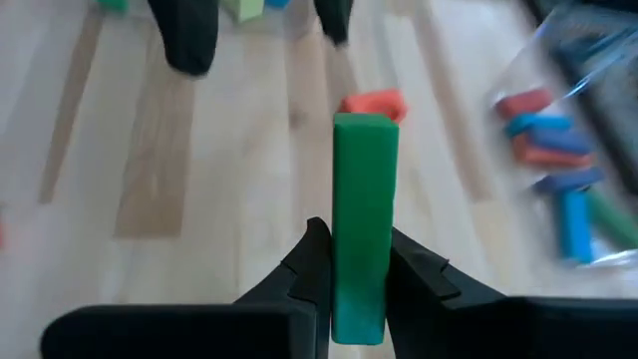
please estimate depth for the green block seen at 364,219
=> 3.1 in
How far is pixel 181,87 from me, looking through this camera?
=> 11.9 in
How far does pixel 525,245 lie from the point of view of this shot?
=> 12.5 in
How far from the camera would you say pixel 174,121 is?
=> 11.2 in
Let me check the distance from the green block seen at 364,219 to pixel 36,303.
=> 9.4 in
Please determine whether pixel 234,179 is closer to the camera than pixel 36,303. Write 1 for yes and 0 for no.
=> 0
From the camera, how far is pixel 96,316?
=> 1.4 in
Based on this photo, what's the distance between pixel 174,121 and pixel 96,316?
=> 11.0 in
